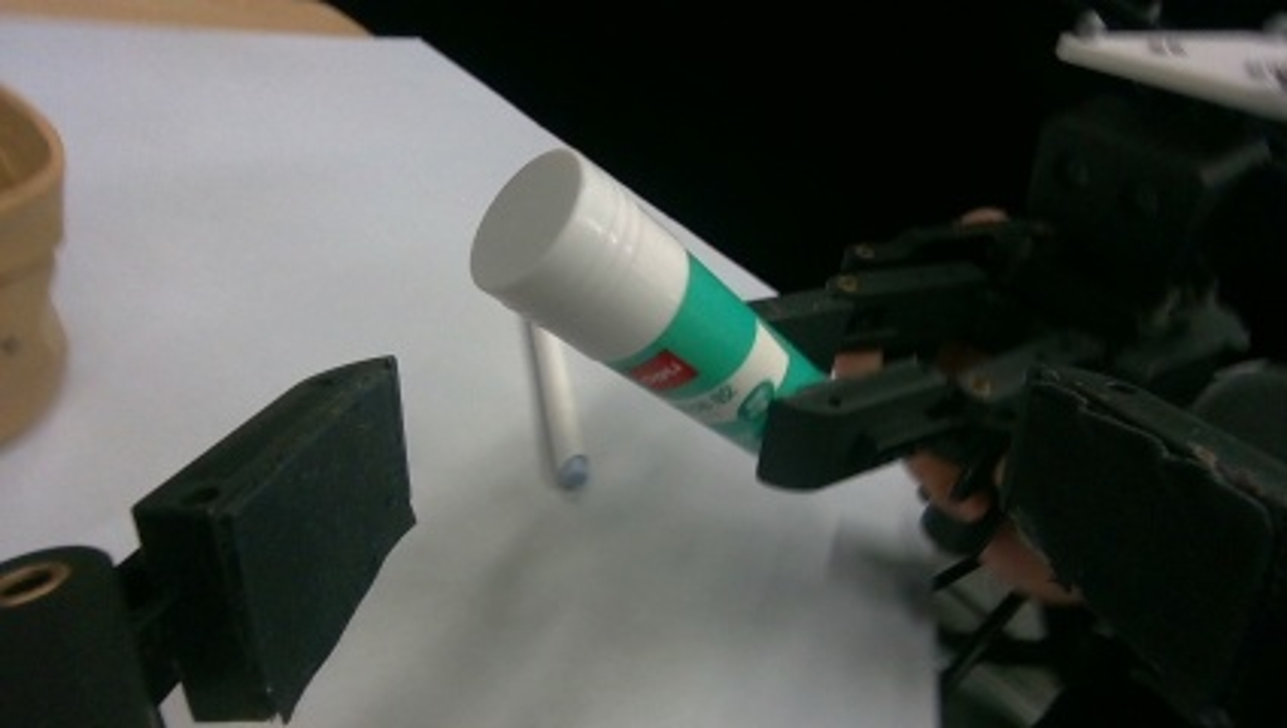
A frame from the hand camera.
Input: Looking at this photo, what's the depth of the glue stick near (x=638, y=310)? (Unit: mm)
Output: 105 millimeters
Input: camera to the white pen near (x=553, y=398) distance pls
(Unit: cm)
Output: 27.2 centimeters
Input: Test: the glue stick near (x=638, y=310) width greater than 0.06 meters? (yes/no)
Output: No
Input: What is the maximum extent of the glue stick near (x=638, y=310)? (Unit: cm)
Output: 6.4 centimeters
